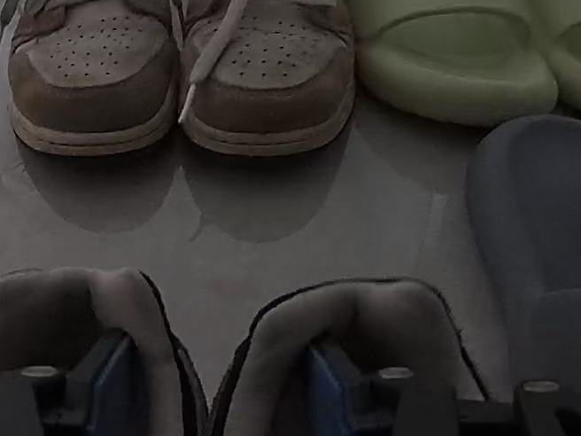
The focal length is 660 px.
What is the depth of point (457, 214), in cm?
30.0
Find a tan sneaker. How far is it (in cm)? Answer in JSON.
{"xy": [266, 56], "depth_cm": 30.6}
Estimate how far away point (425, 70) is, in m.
0.329
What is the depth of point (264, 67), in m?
0.302
